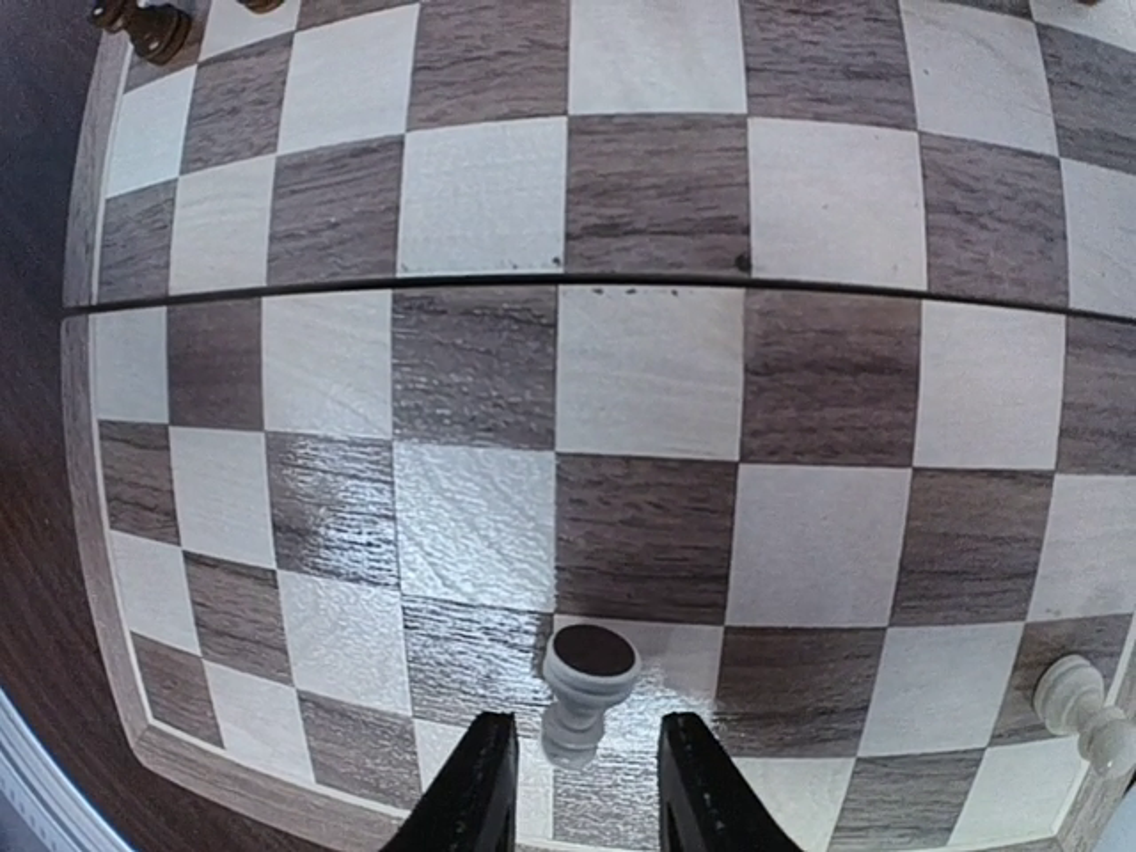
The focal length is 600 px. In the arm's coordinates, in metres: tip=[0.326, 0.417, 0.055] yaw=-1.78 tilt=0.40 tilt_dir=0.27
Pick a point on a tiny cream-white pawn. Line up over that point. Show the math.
Tiny cream-white pawn: at (1071, 691)
Spot straight below the gripper: (592, 725)
Error right in the picture ≈ 0.094 m
Error up in the picture ≈ 0.001 m
Picture right, in the arm's axes = (cos(yaw), sin(yaw)) = (cos(-1.78), sin(-1.78)) = (-0.208, -0.978)
Picture up, in the arm's axes = (-sin(yaw), cos(yaw)) = (0.978, -0.208)
Move = error right × picture right + error up × picture up = 0.094 × (-0.208, -0.978) + 0.001 × (0.978, -0.208) = (-0.019, -0.092) m
Goal = tip + move = (0.326, 0.417) + (-0.019, -0.092) = (0.307, 0.325) m
Length of the move = √((-0.019)² + (-0.092)²) = 0.094 m
Already lined up (within 0.02 m)? 0.094 ≥ 0.02, so no
